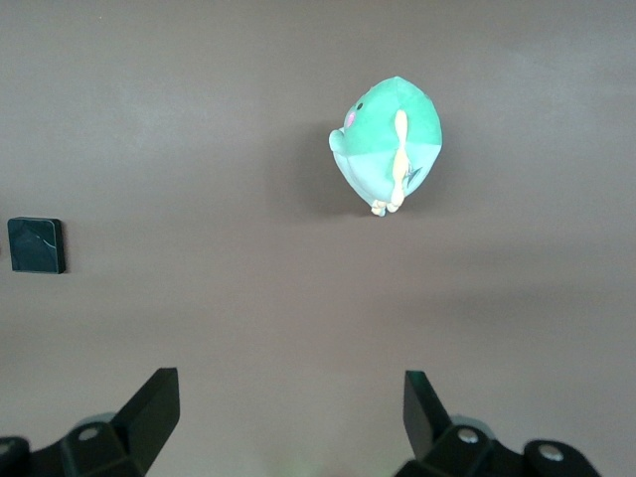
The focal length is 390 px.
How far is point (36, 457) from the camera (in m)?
0.104
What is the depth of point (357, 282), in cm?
59.0
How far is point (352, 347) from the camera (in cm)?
60.9
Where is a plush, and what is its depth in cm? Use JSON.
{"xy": [388, 145], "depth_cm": 38.5}
